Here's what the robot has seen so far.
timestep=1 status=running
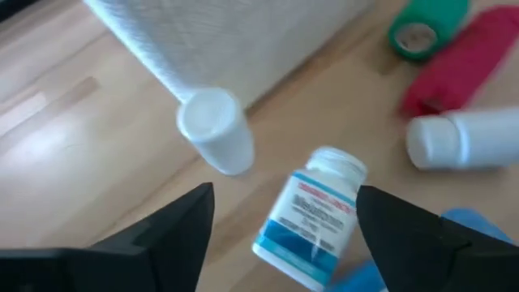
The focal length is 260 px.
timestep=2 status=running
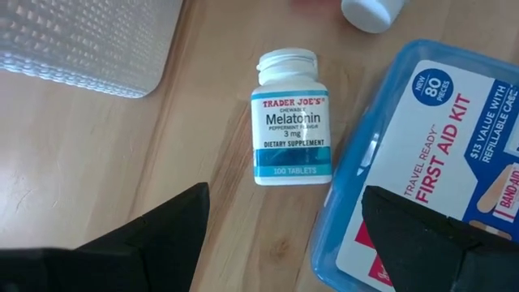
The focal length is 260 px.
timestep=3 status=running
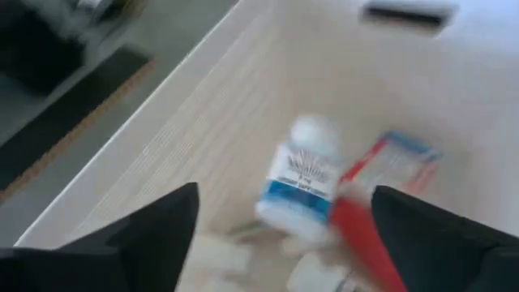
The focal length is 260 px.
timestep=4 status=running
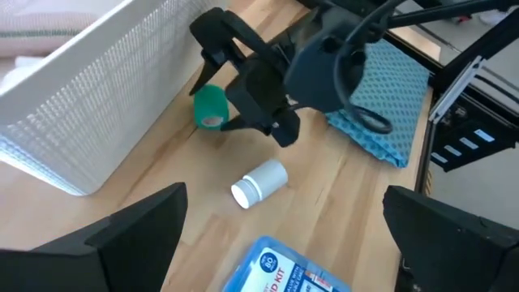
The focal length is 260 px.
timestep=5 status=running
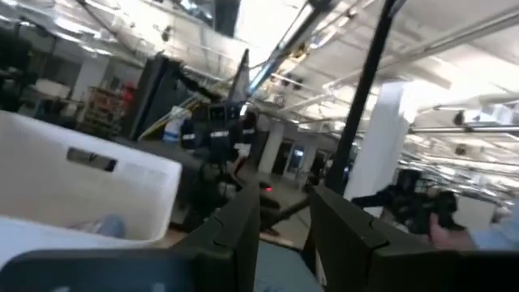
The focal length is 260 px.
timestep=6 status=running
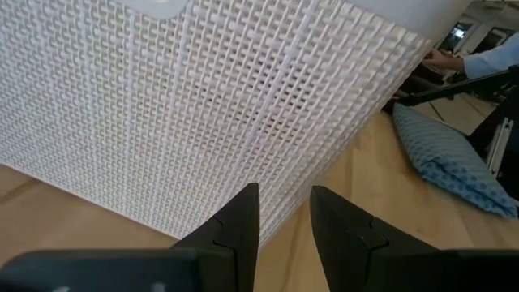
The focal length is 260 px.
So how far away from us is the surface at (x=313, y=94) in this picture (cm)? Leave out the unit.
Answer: 11.2
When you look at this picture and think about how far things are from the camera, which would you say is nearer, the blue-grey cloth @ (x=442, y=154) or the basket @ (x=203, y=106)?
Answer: basket
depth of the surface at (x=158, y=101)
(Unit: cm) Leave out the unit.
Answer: 13.0
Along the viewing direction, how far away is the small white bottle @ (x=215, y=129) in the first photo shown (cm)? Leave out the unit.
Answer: 14.5
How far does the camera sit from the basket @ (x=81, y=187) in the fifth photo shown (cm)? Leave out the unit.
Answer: 46.0
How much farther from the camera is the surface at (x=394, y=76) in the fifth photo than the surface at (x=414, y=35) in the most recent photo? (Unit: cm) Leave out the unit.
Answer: 367.7
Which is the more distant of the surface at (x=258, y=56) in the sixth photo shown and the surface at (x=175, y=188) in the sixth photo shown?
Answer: surface at (x=175, y=188) in the sixth photo shown
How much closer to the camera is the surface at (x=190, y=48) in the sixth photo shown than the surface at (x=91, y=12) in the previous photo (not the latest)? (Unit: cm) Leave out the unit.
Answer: 418.6
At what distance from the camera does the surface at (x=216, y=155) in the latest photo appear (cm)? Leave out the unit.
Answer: 14.1
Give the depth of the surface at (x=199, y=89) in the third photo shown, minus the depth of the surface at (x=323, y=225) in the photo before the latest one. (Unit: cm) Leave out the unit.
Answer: 17.6
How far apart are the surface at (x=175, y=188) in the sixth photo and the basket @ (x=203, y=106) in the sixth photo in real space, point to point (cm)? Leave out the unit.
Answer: 6.2
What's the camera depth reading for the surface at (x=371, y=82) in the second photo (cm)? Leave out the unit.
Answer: 18.9
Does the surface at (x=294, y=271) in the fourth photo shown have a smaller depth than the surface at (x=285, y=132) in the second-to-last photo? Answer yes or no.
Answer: yes
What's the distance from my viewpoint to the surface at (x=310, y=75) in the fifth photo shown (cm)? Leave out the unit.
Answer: 486.6
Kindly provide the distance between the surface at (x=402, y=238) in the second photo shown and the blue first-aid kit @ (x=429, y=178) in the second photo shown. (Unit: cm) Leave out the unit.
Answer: 8.2
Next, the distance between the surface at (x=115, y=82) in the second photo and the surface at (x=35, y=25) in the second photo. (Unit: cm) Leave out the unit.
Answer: 5.9
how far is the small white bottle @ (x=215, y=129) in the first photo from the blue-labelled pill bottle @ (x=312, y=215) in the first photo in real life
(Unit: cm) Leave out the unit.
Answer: 7.6
